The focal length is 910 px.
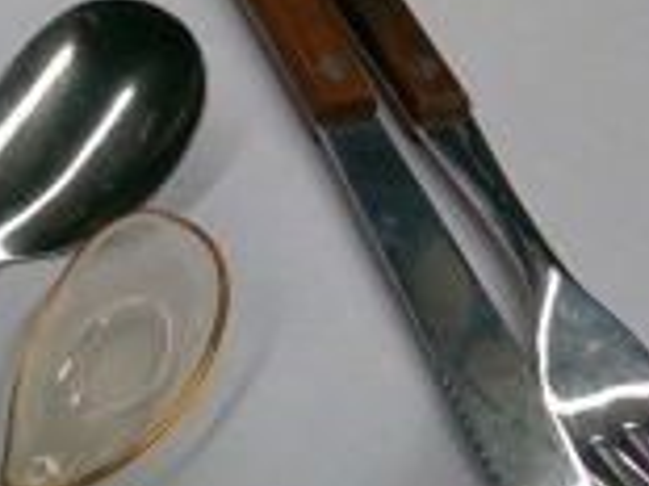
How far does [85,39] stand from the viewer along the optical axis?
0.157 metres

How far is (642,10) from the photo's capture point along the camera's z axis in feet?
0.724

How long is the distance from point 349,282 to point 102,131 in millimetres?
50

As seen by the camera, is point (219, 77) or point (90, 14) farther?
point (219, 77)

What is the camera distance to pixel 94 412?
0.138 metres

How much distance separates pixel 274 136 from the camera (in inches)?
6.97

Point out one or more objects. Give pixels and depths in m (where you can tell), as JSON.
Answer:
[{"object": "fork", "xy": [571, 328], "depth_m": 0.160}, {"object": "metal spoon", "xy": [77, 123], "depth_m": 0.154}, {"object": "knife", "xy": [383, 203], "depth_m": 0.165}, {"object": "clear amber spoon", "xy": [98, 362]}]

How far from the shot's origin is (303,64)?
0.176m

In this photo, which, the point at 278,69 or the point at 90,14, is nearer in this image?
the point at 90,14

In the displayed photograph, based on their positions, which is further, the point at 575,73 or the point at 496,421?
the point at 575,73

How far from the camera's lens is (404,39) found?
0.602 feet

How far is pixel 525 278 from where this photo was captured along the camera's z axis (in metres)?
0.164

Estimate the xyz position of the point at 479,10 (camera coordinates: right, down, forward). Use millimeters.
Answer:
(35, -54, 210)

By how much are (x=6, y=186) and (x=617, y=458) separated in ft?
0.357

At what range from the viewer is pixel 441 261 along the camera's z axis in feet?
0.527

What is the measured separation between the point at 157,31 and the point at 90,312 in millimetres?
51

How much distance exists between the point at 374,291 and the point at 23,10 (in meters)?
0.094

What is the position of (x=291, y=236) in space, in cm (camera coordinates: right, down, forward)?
(-0.6, -0.1, 16.4)
